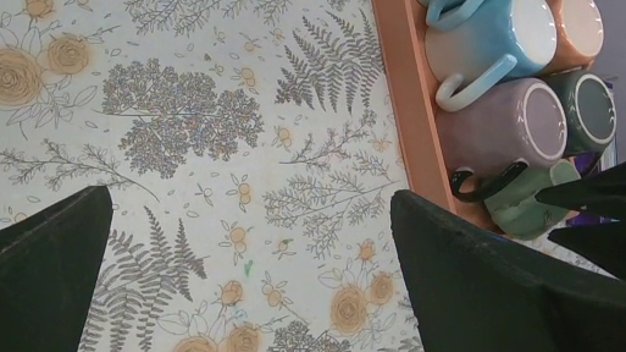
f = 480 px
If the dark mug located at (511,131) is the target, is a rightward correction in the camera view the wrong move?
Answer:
No.
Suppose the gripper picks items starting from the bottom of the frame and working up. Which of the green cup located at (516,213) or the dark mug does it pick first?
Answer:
The green cup.
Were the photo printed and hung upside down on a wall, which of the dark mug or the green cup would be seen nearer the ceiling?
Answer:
The green cup.
